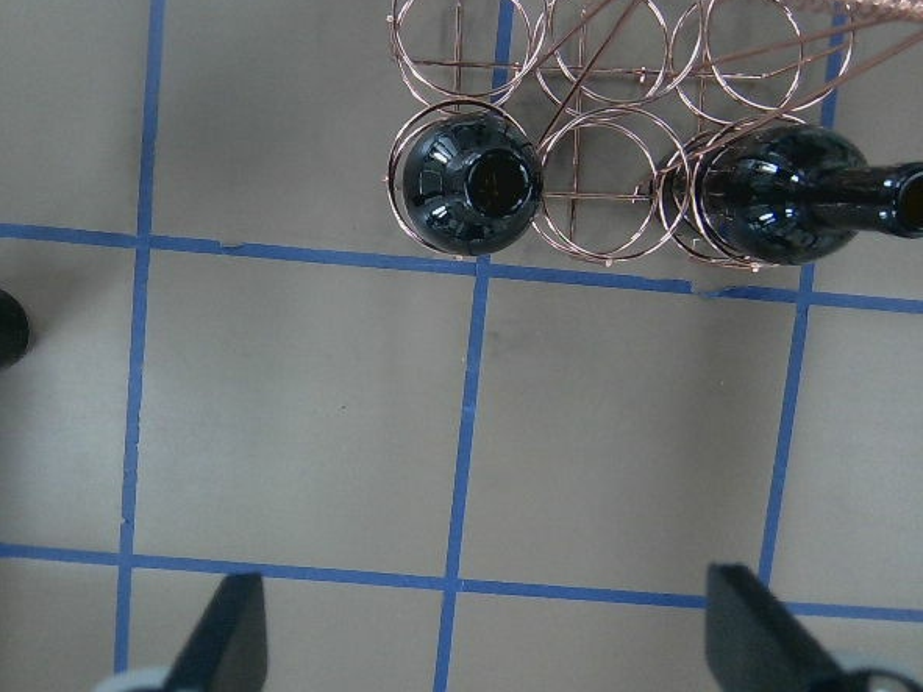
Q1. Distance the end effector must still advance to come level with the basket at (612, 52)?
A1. 36.9 cm

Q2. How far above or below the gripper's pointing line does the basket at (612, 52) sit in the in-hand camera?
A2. up 21.2 cm

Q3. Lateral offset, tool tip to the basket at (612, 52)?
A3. right 11.8 cm

